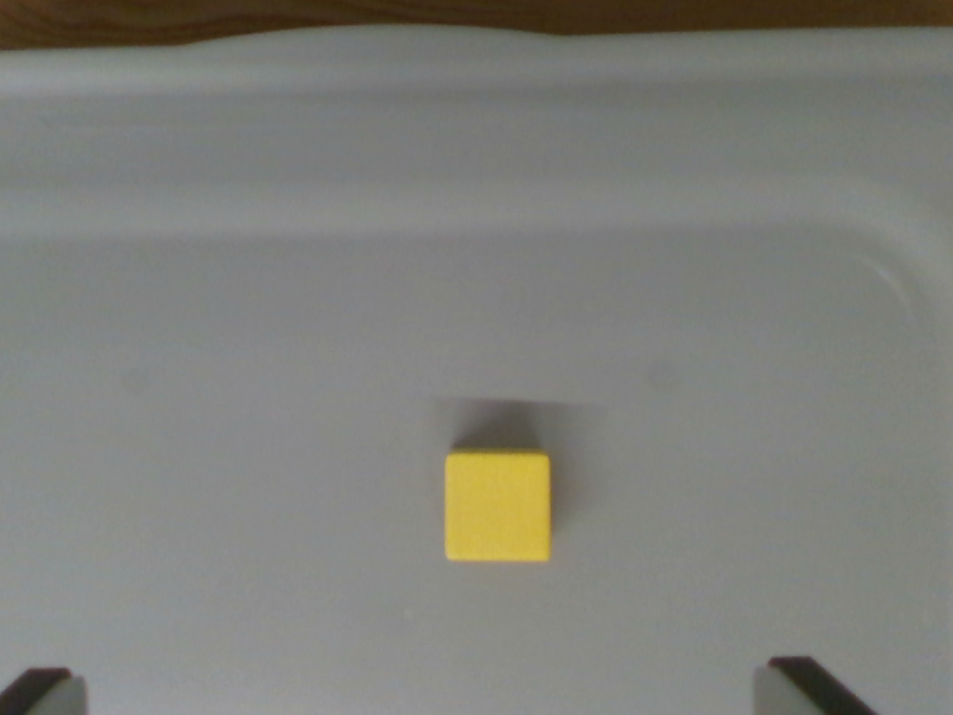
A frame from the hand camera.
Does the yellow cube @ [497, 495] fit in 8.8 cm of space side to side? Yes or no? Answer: yes
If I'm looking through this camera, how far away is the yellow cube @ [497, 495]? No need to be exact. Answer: roughly 17 in
